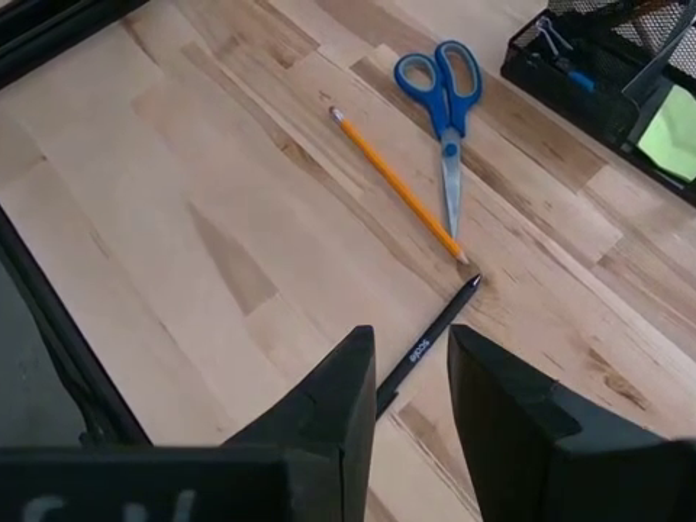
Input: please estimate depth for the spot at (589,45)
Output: The depth is 384 millimetres.
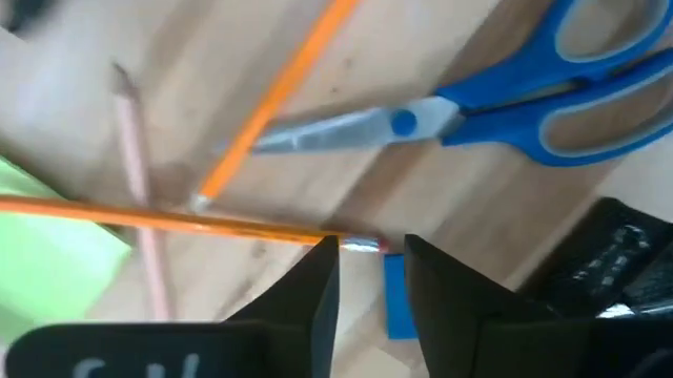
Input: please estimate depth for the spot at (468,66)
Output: The depth is 131 millimetres.
